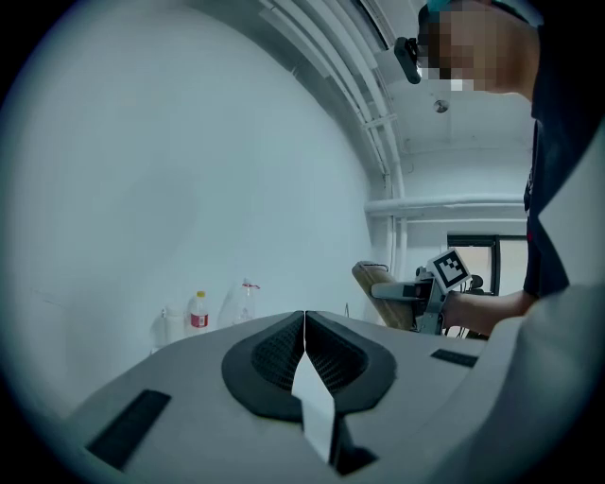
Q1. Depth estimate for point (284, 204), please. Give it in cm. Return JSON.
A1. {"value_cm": 79.1}

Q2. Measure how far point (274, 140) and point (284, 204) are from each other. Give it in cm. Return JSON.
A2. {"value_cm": 38.8}

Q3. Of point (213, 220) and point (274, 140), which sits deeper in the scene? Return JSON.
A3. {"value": "point (274, 140)"}

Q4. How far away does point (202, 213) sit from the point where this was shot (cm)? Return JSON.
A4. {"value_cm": 47.3}

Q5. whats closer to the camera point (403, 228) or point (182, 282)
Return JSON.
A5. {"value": "point (182, 282)"}

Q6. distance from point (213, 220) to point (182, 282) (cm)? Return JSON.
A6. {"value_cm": 25.9}

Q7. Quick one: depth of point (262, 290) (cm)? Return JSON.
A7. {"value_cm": 68.6}

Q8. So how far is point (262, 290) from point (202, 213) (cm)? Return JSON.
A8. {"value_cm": 45.2}

